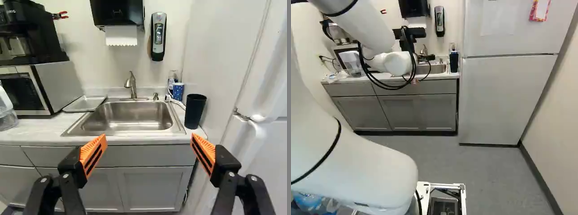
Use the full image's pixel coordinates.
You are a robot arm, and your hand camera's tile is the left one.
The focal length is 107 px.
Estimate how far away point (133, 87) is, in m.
0.856
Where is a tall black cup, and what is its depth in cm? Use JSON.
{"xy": [195, 111], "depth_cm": 50.6}
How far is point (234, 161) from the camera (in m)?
0.109
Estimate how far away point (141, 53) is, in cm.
86.3
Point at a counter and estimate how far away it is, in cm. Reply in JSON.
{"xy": [40, 130], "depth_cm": 55.7}
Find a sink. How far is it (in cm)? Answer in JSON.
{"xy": [127, 133], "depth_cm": 53.2}
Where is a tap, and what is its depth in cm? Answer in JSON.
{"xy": [131, 85], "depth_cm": 69.2}
